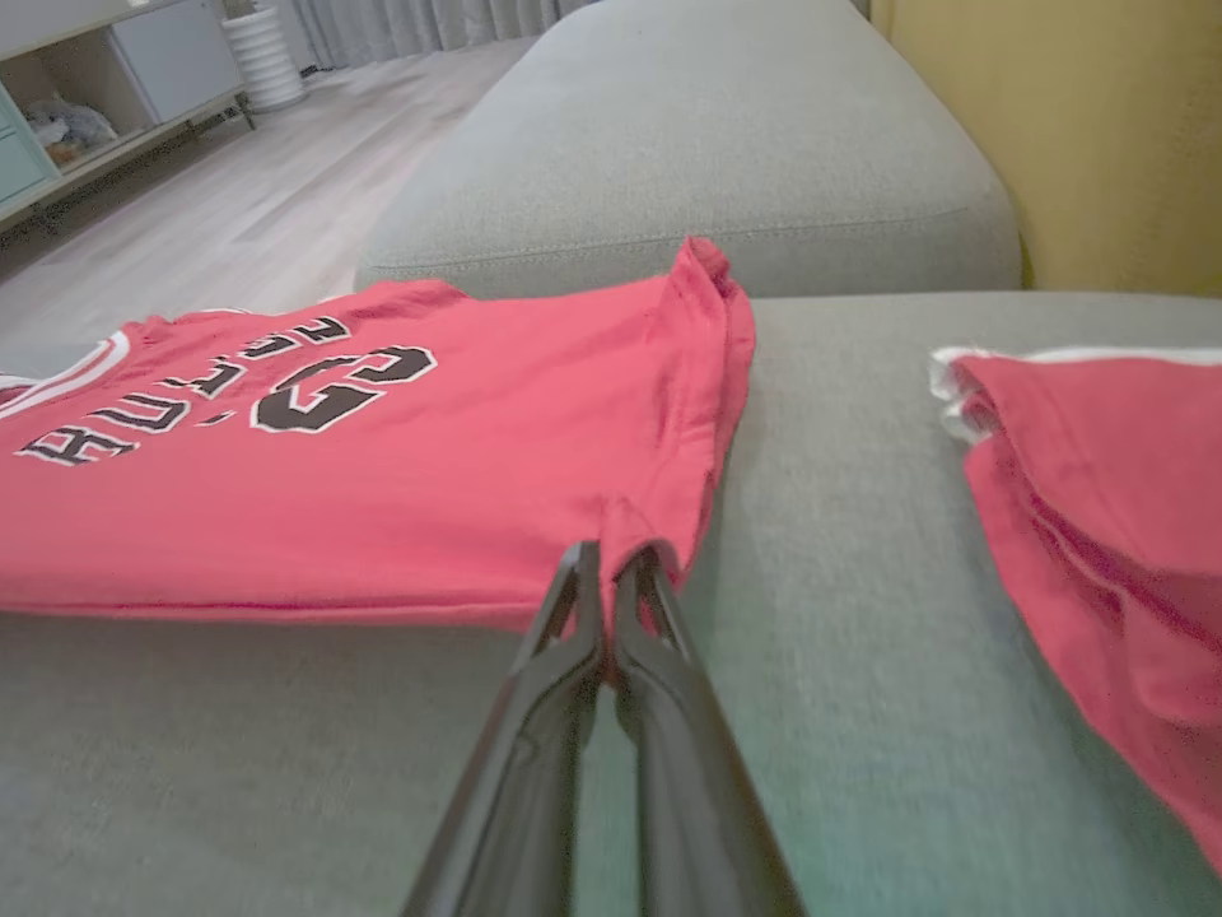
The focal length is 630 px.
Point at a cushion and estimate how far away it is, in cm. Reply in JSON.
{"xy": [733, 122], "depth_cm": 52.7}
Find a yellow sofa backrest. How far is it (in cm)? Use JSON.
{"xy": [1192, 125], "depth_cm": 32.3}
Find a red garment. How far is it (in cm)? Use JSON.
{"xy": [1192, 475], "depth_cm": 14.3}
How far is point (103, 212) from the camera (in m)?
2.051
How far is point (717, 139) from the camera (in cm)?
51.2
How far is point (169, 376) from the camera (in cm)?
27.0
